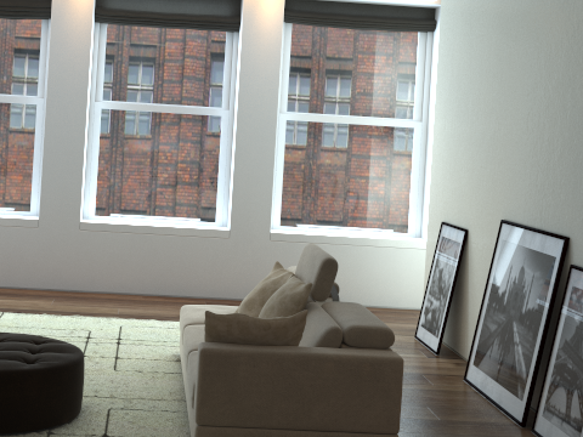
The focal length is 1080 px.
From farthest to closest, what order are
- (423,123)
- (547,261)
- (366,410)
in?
(423,123)
(547,261)
(366,410)

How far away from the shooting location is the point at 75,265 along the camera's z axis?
1031cm

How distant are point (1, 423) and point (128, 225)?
4961mm

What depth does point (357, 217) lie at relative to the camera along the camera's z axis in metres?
11.0

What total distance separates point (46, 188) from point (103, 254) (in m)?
0.84

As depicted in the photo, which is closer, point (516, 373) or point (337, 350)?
point (337, 350)

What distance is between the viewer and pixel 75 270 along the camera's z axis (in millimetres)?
10313

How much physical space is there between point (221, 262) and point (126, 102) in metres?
1.85

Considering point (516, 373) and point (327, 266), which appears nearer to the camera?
point (327, 266)

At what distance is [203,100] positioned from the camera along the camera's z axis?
10696mm

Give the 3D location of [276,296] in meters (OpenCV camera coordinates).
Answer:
(-0.09, 0.45, 6.26)

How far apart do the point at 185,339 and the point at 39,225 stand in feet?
13.1

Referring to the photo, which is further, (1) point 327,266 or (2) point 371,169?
(2) point 371,169

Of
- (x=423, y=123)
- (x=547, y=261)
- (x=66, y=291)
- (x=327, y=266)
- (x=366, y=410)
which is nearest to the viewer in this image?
(x=366, y=410)

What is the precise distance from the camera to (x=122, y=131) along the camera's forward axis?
10.6 metres

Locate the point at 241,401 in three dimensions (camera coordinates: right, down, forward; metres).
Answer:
(-0.25, 0.88, 5.29)

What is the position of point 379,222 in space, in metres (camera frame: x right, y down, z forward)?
(0.88, 0.04, 11.00)

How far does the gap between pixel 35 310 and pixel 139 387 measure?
2.78m

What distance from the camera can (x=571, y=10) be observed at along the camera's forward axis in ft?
21.7

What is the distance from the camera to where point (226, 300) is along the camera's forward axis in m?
10.5

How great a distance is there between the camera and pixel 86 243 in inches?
406

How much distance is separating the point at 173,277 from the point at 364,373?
529cm

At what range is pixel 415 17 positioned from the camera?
10.8 metres
